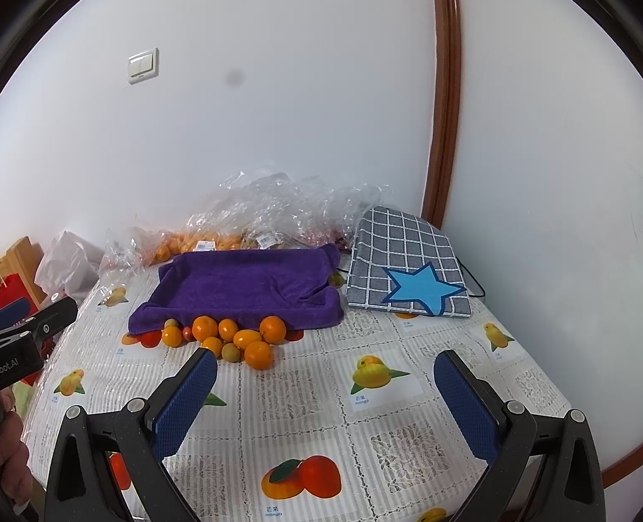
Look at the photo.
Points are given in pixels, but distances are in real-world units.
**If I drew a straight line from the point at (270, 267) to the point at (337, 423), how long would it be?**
36 cm

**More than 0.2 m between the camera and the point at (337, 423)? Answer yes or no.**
yes

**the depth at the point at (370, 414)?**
27 cm

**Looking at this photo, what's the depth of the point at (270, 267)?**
55 cm

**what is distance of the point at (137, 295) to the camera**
45 cm

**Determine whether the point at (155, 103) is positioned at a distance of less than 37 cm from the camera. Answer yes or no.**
no

